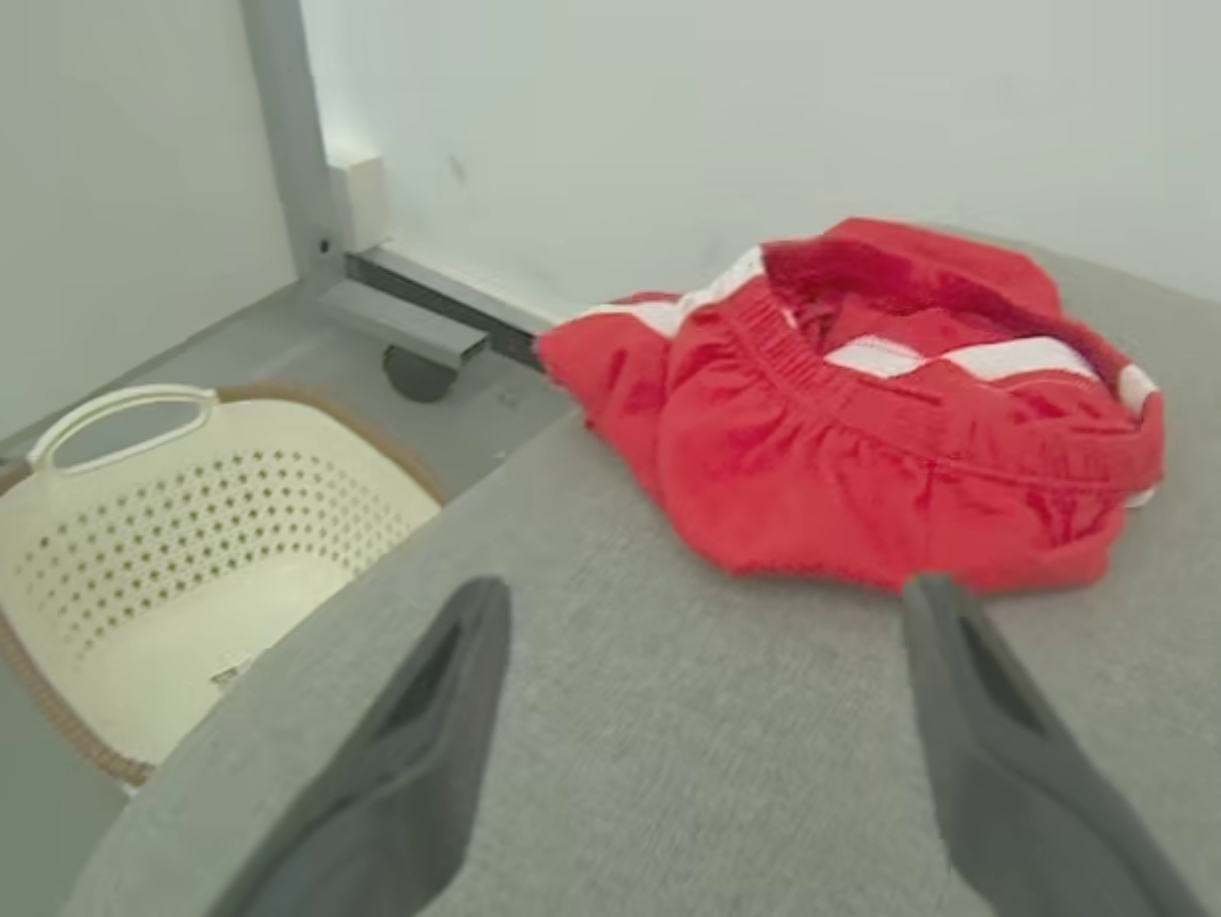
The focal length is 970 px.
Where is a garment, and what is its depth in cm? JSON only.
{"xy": [868, 414], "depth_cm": 30.1}
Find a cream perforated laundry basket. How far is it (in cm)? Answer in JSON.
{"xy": [152, 553], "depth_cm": 68.0}
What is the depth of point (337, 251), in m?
0.896
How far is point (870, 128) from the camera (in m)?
0.654
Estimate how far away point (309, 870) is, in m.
0.072
